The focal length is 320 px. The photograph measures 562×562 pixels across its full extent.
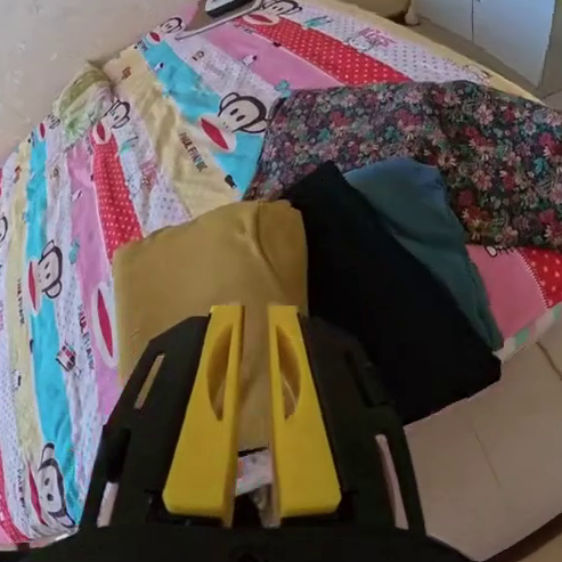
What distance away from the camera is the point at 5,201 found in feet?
3.31

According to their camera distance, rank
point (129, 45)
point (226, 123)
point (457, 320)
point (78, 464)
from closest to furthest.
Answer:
point (457, 320) → point (78, 464) → point (226, 123) → point (129, 45)

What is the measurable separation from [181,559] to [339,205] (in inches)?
14.91

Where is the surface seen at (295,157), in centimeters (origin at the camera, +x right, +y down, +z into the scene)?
(2.9, -22.2, 56.1)

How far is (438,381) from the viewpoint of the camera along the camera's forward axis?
307 millimetres

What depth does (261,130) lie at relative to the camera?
2.120ft

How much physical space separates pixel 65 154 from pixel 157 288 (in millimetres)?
984

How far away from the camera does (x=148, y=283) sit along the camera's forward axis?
1.233 ft

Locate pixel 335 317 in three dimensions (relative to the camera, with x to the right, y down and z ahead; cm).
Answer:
(6.1, 3.9, 34.8)

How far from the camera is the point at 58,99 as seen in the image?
41.11 inches

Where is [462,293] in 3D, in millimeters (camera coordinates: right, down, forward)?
(242, 11, 392)

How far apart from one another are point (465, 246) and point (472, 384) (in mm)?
206

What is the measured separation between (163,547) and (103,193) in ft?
2.95

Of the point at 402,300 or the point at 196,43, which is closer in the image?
the point at 402,300

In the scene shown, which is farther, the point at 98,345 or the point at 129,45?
the point at 129,45

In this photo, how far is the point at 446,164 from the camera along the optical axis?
1.477 feet

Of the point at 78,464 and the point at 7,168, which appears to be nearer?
the point at 78,464

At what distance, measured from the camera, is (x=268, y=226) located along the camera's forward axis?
0.37 m

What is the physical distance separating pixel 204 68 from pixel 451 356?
0.98 meters

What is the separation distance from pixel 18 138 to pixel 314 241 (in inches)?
65.20

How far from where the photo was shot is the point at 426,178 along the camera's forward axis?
0.44 m

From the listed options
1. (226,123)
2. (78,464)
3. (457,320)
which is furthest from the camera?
(226,123)

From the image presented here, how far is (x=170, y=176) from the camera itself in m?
0.69
